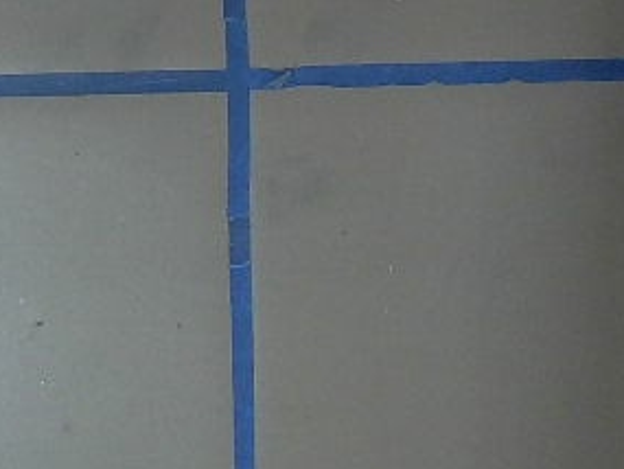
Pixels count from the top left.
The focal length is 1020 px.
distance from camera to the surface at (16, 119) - 44.3 cm
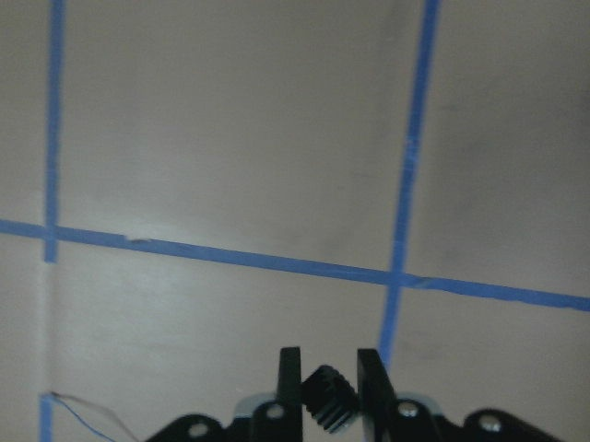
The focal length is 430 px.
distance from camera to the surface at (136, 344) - 31.6 cm
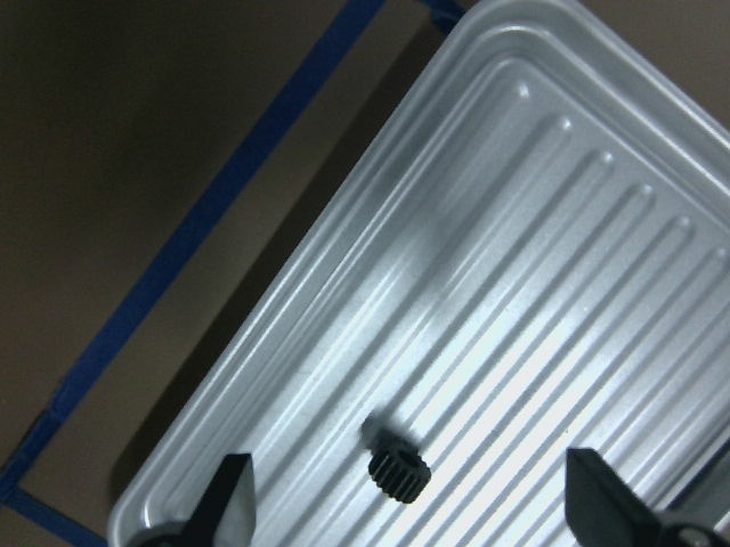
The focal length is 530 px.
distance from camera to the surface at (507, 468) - 20.7 cm
